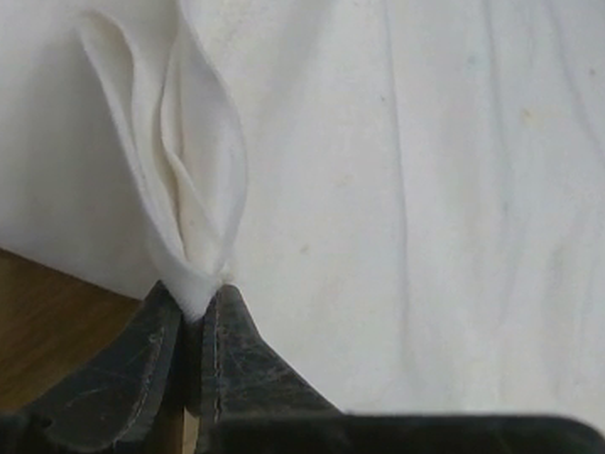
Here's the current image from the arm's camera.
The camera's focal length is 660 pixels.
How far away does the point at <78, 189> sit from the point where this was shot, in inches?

6.6

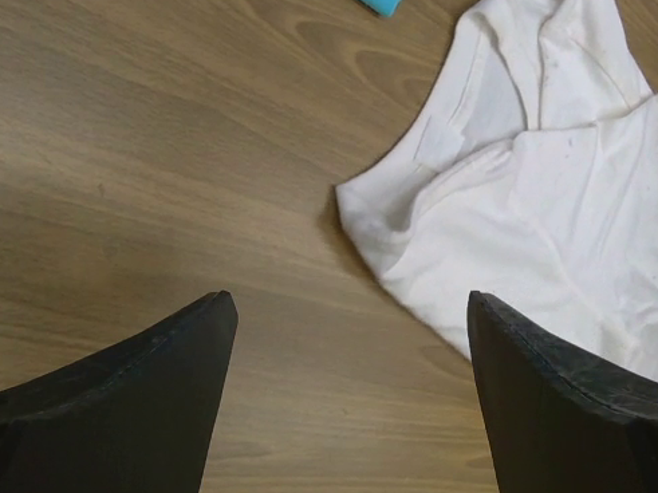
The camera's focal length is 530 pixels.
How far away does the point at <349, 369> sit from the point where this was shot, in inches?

11.5

